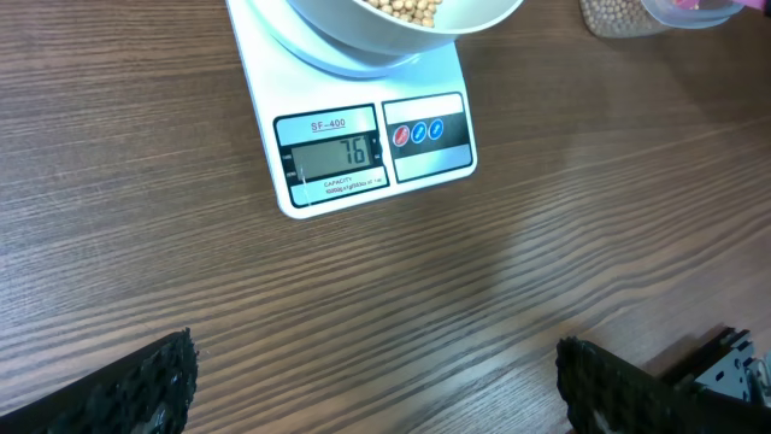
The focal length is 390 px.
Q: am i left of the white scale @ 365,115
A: no
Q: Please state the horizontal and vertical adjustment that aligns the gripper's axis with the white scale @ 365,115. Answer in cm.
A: left by 1.4 cm; up by 2.1 cm
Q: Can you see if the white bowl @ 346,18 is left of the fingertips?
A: yes
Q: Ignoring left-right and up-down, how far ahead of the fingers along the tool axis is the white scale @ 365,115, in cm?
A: approx. 18.6 cm
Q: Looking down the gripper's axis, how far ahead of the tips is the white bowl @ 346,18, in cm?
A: approx. 13.6 cm
